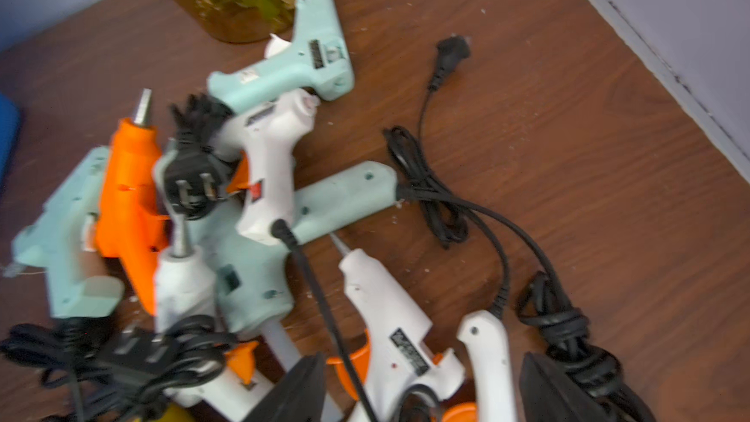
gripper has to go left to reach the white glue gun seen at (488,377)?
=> no
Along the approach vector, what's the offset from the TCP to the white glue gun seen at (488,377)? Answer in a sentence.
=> In the pointing direction, the distance still to close between the jaws and the white glue gun seen at (488,377) is 0.052 meters.
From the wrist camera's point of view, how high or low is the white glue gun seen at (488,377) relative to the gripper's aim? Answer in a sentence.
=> According to the wrist camera, the white glue gun seen at (488,377) sits relative to the claw's center line at 0.076 meters down.
